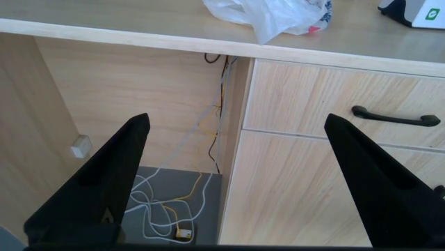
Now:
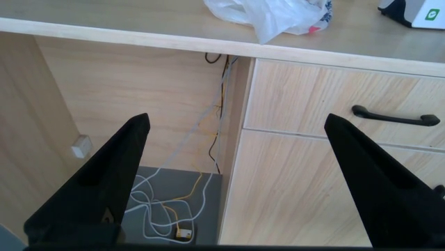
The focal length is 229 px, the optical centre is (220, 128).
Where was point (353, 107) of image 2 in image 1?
[353, 108]
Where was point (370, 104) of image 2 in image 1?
[370, 105]
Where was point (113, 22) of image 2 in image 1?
[112, 22]
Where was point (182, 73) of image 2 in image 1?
[182, 73]
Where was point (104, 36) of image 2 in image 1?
[103, 36]
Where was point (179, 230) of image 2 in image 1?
[179, 230]
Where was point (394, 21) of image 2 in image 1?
[394, 21]
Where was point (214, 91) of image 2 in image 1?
[214, 91]
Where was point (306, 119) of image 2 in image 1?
[306, 120]
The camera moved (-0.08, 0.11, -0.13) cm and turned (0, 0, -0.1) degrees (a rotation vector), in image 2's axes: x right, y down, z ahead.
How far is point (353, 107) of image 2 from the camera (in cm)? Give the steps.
Match in image 1: (353, 108)
Lens distortion: small
Corrected for the turn = (353, 108) rotated by (0, 0, 0.1) degrees = (353, 108)
Disparity in y = 108 - 107 = 1 px, too small to triangulate
Depth by eye: about 33.6 cm
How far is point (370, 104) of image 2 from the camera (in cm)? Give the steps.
Match in image 1: (370, 105)
Lens distortion: small
Corrected for the turn = (370, 105) rotated by (0, 0, 0.1) degrees = (370, 105)
Disparity in y = 105 - 104 = 1 px, too small to triangulate
Depth by eye: about 33.3 cm
